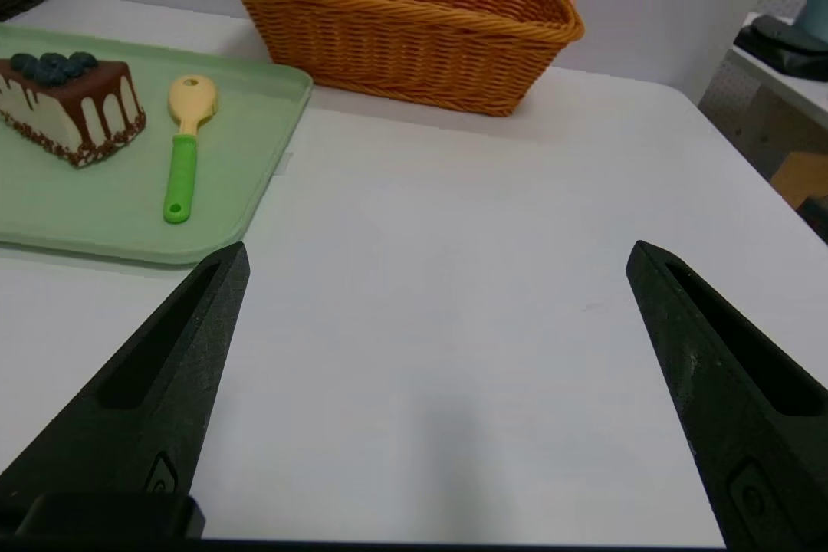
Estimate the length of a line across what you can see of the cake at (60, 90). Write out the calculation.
Actual size ~ 6.3 cm
Endpoints: (59, 53), (62, 157)
Apparent size = sqrt((62 - 59)**2 + (157 - 53)**2) = 104 px
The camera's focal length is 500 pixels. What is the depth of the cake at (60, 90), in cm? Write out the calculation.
Distance from the camera = focal length * actual size / apparent size = 500 * 6.3 / 104 = 30.3 cm
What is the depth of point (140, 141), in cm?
33.3
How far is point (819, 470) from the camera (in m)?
0.063
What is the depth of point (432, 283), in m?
0.269
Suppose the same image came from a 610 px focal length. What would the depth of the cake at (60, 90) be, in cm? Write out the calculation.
Distance from the camera = focal length * actual size / apparent size = 610 * 6.3 / 104 = 37.0 cm
